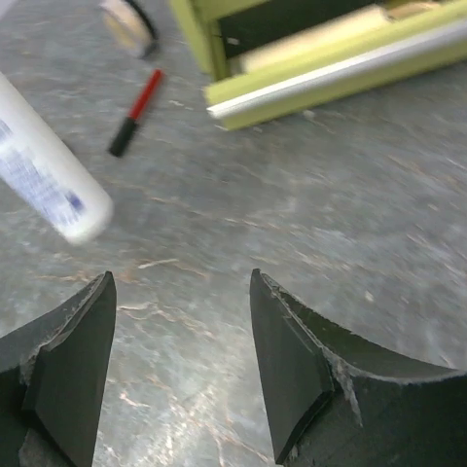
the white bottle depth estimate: 0.239 metres
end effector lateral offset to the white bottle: 0.104 metres left
